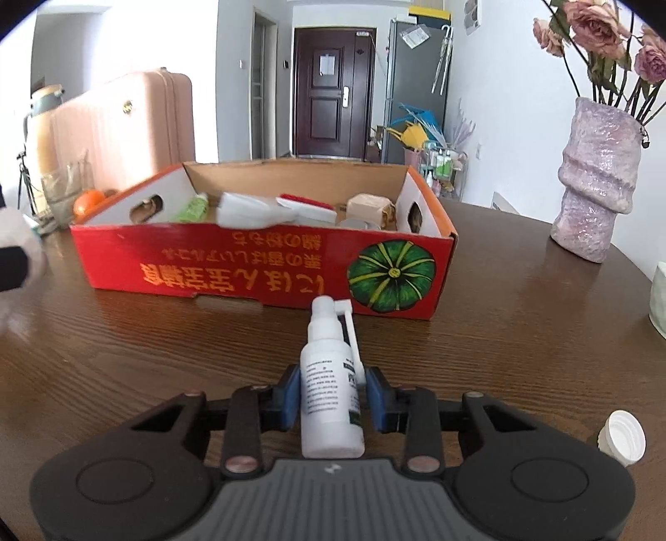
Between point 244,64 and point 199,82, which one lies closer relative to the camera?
point 199,82

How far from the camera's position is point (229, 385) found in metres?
0.174

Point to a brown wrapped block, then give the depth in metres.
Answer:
(371, 210), 0.339 metres

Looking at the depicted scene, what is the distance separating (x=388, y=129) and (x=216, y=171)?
8.139ft

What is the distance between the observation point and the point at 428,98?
7.507 ft

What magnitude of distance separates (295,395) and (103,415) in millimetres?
134

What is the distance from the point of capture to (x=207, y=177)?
393 mm

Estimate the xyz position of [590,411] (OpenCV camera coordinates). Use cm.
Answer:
(18.2, 7.9, 15.3)

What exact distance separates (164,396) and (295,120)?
483.1cm

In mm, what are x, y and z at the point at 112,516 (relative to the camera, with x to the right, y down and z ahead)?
(-38, 37, 33)

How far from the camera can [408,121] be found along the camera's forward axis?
2216 millimetres

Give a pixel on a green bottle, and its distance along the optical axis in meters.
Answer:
(192, 209), 0.336 meters

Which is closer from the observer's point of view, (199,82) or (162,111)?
(162,111)

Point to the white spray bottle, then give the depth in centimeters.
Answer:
(331, 391), 12.6 centimeters

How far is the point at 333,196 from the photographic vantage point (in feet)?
1.304

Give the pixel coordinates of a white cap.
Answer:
(622, 437)

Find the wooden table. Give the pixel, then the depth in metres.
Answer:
(125, 354), 0.184 metres

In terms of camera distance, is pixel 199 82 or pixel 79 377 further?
pixel 199 82

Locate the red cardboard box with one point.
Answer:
(258, 266)

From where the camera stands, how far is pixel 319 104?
3.892 meters

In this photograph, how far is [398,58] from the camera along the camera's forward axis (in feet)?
6.877

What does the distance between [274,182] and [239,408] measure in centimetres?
37.1

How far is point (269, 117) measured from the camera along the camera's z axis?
3.391 m
